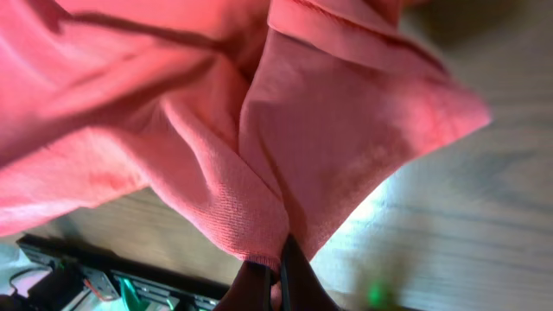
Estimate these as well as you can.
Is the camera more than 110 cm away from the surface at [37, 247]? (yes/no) No
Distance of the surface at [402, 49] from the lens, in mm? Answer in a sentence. The estimated depth of the surface at [402, 49] from the camera is 138 mm.
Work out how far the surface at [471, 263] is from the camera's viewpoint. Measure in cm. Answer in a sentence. The surface at [471, 263] sits 21.2 cm from the camera.
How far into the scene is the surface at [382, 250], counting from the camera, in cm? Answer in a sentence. The distance between the lens and the surface at [382, 250] is 24.0 cm.
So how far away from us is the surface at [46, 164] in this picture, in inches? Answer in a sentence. The distance from the camera to the surface at [46, 164] is 10.4 in.
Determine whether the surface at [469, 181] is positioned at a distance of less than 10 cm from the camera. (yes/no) No
